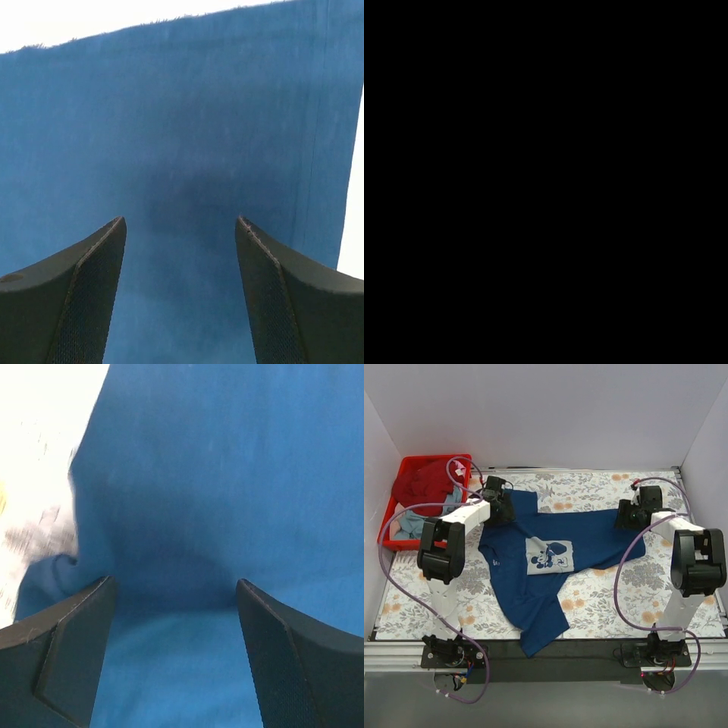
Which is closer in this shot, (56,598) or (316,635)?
(316,635)

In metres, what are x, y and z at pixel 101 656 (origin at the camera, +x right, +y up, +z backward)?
(-0.035, -0.048, -0.127)

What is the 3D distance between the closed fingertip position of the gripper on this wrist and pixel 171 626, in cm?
2.8

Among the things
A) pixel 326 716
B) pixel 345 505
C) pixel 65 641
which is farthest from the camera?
pixel 345 505

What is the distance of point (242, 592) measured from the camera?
13.3cm

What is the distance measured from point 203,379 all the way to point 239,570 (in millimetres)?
93

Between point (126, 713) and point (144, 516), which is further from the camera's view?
point (126, 713)

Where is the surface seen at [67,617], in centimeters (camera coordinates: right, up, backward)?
(-3.6, -2.2, -9.1)

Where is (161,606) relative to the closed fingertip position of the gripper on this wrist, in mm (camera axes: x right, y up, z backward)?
(-7, -13, -9)

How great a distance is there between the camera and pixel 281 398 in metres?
0.142

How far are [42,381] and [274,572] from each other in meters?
0.146

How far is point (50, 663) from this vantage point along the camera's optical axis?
0.249 feet

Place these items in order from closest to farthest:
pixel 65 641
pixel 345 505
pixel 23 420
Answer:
pixel 65 641, pixel 23 420, pixel 345 505

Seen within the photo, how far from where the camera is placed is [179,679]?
171mm

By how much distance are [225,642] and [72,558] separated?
0.095 metres

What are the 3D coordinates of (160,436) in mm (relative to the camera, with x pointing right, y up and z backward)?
(-10, 51, -139)

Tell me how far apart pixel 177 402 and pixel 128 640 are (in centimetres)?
12.3

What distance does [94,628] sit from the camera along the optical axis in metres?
0.115

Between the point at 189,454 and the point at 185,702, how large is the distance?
5.47 inches

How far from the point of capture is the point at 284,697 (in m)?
0.083

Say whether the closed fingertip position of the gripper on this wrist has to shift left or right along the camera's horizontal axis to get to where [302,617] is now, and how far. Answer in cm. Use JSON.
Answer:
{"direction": "right", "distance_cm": 4.2}

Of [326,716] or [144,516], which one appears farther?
[144,516]

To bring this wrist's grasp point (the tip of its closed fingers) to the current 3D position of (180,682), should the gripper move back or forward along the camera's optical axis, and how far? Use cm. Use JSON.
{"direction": "forward", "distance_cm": 2.2}

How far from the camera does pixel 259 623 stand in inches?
4.20

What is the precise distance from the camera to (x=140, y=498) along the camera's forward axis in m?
0.143

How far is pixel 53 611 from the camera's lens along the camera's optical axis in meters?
0.096

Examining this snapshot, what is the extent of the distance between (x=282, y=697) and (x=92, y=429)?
5.18 inches
